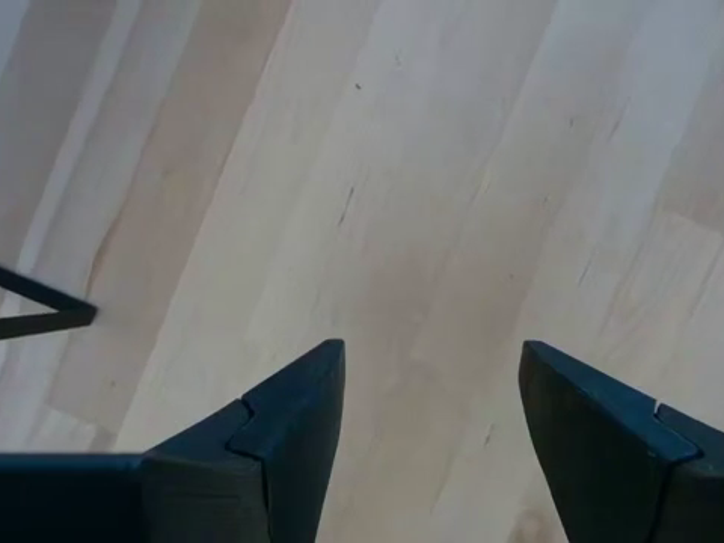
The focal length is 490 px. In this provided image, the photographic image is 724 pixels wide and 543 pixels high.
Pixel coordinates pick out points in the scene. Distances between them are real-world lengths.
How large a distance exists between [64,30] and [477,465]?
1.144 feet

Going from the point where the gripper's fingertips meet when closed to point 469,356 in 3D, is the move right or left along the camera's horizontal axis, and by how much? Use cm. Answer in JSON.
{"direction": "right", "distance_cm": 4.6}

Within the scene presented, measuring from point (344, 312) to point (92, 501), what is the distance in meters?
0.246

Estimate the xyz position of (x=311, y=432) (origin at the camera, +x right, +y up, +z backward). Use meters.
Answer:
(-0.008, -0.026, -0.078)

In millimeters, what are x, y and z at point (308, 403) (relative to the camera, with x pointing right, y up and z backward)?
(-8, -20, -75)

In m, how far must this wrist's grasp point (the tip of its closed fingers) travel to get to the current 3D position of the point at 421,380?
0.177

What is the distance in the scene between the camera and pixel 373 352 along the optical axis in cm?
28.1

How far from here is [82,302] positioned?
0.293 m

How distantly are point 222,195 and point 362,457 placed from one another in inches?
6.79

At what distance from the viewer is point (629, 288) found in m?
0.270

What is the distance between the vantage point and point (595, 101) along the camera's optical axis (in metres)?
0.270

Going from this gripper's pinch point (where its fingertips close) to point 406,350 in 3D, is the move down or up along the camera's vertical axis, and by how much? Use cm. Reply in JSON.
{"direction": "down", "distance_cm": 2.5}

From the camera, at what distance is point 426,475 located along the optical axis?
0.920 ft

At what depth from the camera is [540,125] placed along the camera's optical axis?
272mm

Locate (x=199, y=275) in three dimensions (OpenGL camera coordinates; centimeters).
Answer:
(-9.4, -0.2, -28.8)

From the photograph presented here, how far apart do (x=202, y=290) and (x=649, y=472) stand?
26.2cm

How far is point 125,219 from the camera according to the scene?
0.290m

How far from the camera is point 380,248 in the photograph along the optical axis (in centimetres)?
28.0

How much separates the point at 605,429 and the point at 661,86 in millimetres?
271

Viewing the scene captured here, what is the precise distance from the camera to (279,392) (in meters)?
0.077

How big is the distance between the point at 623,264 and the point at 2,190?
1.194ft

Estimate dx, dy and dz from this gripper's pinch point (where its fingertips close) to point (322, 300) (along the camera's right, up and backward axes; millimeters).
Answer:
(-38, 3, -174)
